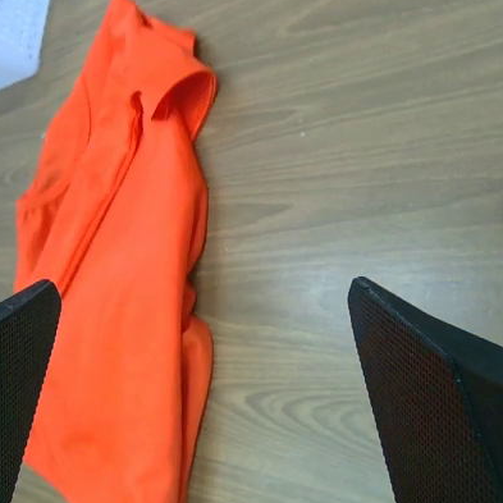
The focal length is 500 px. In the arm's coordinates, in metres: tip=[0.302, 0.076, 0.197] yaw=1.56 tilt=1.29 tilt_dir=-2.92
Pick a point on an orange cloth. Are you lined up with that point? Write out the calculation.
Orange cloth: at (110, 216)
Spot straight below the gripper: (413, 337)
Offset right in the picture ≈ -0.260 m
Offset up in the picture ≈ 0.130 m
Picture right, in the arm's axes = (cos(yaw), sin(yaw)) = (cos(1.56), sin(1.56)) = (0.011, 1.000)
Picture up, in the arm's axes = (-sin(yaw), cos(yaw)) = (-1.000, 0.011)
Move = offset right × picture right + offset up × picture up = -0.260 × (0.011, 1.000) + 0.130 × (-1.000, 0.011) = (-0.133, -0.259) m
Goal = tip + move = (0.302, 0.076) + (-0.133, -0.259) = (0.169, -0.183) m
Distance to move = √((-0.133)² + (-0.259)²) = 0.291 m
Lined up (within 0.02 m)? 0.291 ≥ 0.02, so no
